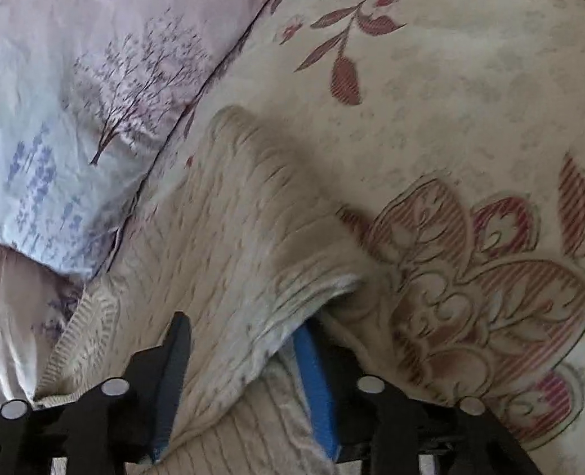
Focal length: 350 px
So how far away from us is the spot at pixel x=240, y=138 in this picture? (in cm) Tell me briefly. Roughly 18.3cm.
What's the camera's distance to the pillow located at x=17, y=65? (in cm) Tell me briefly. 17.2cm.
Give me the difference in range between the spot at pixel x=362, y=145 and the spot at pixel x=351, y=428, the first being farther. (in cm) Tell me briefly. The spot at pixel x=362, y=145 sits 7.8cm further back.
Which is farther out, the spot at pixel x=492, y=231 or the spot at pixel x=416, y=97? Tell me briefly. Probably the spot at pixel x=416, y=97.
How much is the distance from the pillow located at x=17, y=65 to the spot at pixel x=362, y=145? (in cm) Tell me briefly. approx 25.1cm
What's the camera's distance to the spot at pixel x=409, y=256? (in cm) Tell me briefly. 12.1cm, roughly.
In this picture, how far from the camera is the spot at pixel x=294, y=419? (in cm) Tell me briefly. It's about 12.7cm away.
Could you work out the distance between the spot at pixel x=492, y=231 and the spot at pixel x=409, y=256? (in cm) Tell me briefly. I get 3.3cm.
